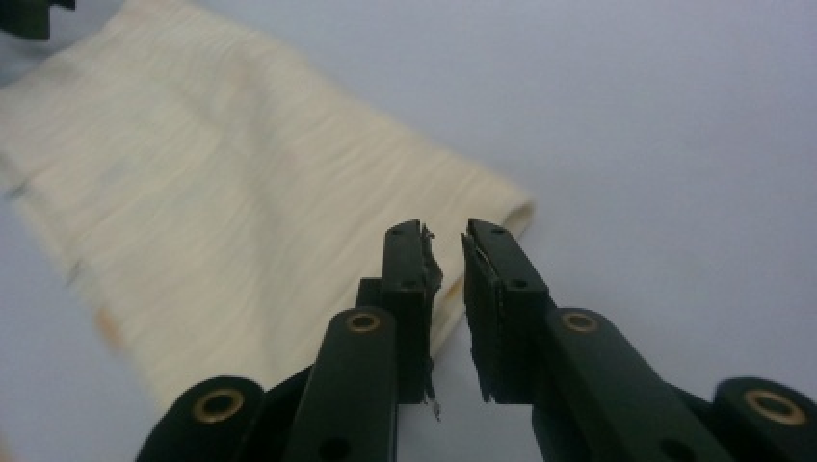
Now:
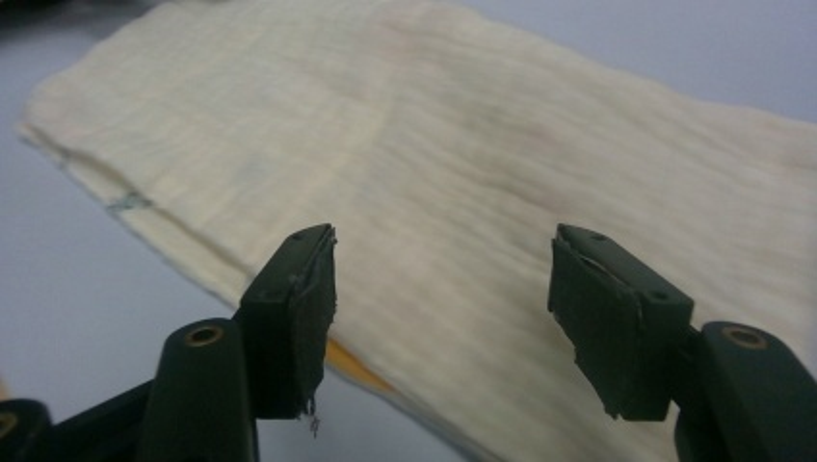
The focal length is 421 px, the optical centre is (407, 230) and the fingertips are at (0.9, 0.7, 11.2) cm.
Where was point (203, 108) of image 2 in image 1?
[99, 124]
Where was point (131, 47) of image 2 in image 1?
[54, 70]
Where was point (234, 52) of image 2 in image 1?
[130, 76]
